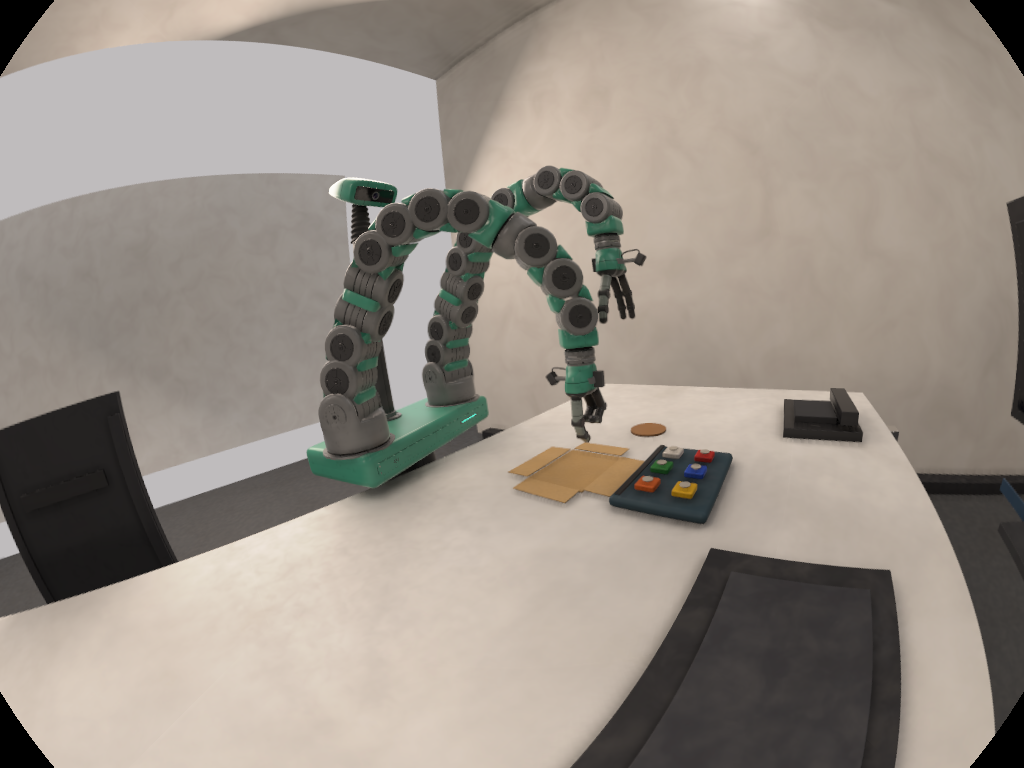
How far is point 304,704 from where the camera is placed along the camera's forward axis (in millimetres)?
224

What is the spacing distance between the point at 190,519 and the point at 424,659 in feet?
10.302

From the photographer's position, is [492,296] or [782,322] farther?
[492,296]

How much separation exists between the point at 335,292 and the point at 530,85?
4.238m

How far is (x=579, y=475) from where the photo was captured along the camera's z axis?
73.0 cm

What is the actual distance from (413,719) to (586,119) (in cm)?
300.6

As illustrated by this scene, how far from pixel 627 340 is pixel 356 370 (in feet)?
6.605

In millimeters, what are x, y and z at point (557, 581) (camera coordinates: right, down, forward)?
(60, 262, 426)

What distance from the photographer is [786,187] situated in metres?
1.410

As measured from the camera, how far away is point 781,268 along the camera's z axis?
1.576 metres

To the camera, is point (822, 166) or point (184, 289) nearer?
point (822, 166)

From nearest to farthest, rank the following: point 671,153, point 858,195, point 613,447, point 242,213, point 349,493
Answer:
point 613,447
point 858,195
point 671,153
point 349,493
point 242,213

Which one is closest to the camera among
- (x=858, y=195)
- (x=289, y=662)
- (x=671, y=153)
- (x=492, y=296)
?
(x=289, y=662)

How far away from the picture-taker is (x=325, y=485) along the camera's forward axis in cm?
264.8

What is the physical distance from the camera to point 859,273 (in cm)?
124.7

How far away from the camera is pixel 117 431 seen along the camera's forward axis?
447 mm

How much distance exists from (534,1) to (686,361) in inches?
131.11

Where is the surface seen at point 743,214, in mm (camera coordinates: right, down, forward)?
(1355, -992, 1641)

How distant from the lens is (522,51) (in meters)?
2.223

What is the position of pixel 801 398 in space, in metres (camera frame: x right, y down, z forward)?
(0.978, 0.049, 0.942)

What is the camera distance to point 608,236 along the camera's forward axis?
0.709 metres

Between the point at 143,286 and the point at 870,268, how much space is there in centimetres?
709.7

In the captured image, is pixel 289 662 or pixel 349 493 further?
pixel 349 493
